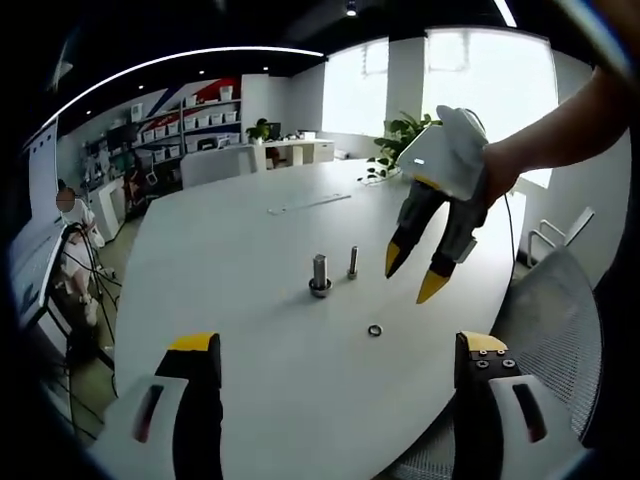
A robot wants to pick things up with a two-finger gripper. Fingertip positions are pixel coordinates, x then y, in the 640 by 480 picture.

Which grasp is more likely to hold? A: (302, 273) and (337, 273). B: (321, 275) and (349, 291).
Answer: A

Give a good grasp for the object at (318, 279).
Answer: [[302, 275], [337, 275]]

